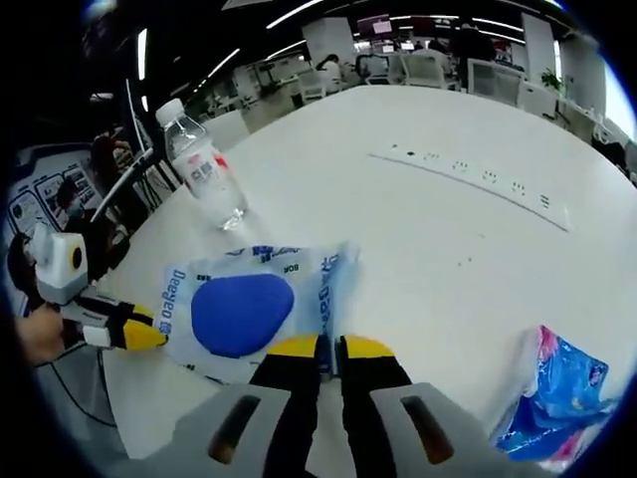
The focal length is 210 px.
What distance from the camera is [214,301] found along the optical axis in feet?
0.546

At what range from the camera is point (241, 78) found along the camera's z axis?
3.574 meters

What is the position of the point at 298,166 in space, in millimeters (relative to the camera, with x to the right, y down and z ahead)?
(-46, -118, 310)

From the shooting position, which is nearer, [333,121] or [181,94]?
[333,121]

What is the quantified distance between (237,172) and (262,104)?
511.3 centimetres

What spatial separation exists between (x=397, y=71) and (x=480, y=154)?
2.756m

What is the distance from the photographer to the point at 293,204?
246 mm

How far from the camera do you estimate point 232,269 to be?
0.192 metres

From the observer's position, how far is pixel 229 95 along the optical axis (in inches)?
148.15

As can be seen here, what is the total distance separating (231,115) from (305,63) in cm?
370.2

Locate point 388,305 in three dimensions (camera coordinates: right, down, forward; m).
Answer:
(0.043, 0.044, 0.141)

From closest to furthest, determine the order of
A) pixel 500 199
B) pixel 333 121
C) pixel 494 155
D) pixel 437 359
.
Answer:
pixel 437 359 < pixel 500 199 < pixel 494 155 < pixel 333 121

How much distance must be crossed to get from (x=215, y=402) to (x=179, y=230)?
345mm

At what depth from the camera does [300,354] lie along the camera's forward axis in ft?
0.285

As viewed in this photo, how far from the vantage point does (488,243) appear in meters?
0.145

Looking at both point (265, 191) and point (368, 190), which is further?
point (265, 191)

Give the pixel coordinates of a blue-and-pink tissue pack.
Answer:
(557, 408)

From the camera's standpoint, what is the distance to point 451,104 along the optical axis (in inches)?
15.46
